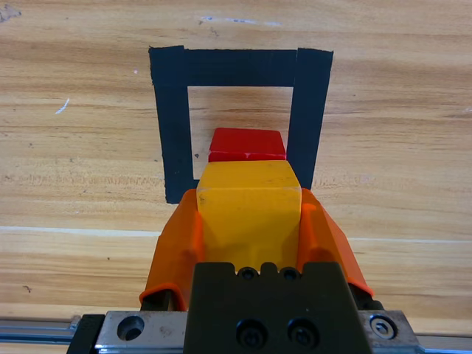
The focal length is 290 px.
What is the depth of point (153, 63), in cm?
16.4
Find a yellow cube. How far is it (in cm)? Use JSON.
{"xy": [249, 206], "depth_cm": 11.9}
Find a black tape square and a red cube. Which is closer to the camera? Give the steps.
Black tape square: at (170, 110), depth ≈ 17.7 cm
Red cube: at (247, 145), depth ≈ 15.3 cm
Comparison: 15.3 < 17.7
Answer: red cube
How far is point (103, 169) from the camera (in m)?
0.20
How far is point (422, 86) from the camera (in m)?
0.17
